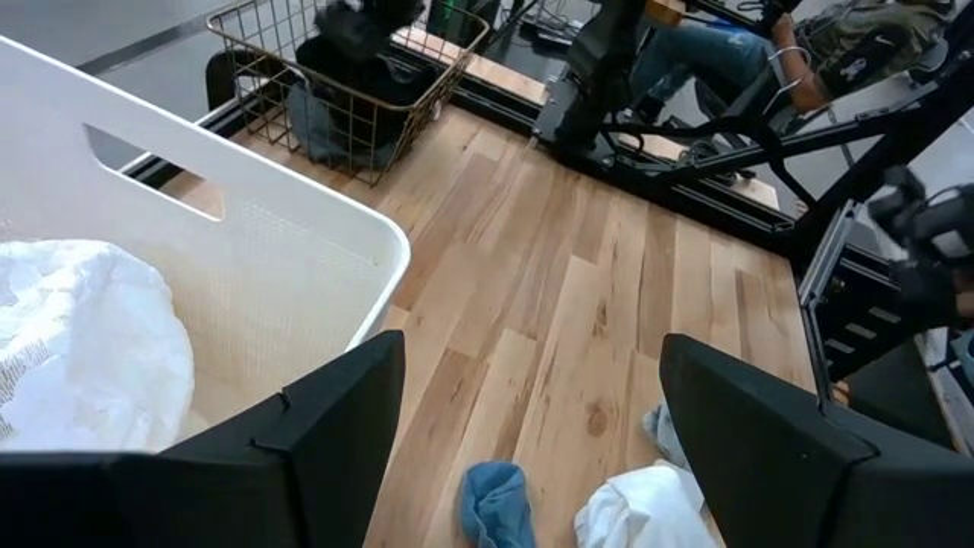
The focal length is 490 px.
what sideways move puts the gripper in line with the white cloth located at [96, 352]?
left 18.2 centimetres
What's the approach distance from the fingertips to the blue cloth located at [495, 509]?
around 18.4 centimetres
How far do I need to slide sideways to line up with the blue cloth located at [495, 509]?
left 0.7 centimetres
How far does the arm still need to advance before the fingertips are even with the white cloth located at [96, 352]?
around 9.1 centimetres
